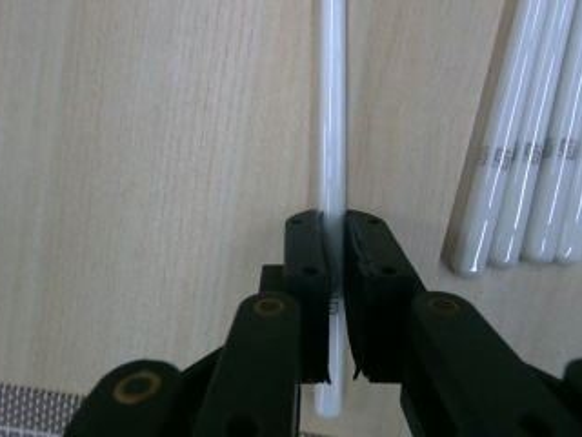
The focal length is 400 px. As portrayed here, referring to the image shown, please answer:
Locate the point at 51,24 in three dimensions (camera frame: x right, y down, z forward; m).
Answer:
(-0.065, -0.053, 0.108)

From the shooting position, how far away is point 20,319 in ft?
0.37

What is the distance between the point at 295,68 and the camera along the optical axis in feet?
0.35

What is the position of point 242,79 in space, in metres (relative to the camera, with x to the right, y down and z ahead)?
(-0.013, -0.038, 0.108)

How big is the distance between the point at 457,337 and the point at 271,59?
0.08 meters

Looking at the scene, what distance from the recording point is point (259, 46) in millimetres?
108

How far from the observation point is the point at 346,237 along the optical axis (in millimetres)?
90

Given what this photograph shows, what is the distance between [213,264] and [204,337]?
0.02 metres

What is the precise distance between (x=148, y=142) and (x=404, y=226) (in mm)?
75

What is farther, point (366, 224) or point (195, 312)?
point (195, 312)

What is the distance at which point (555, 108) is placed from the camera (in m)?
0.10

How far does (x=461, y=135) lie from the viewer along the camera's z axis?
10.8 cm

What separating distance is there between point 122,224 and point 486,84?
109 millimetres

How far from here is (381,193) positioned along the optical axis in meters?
0.11

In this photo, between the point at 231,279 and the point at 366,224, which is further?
the point at 231,279

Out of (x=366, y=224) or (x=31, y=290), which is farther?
(x=31, y=290)

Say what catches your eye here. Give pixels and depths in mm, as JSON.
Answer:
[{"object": "single chopstick", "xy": [333, 137], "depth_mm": 108}]

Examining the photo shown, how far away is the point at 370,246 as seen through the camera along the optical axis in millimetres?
80
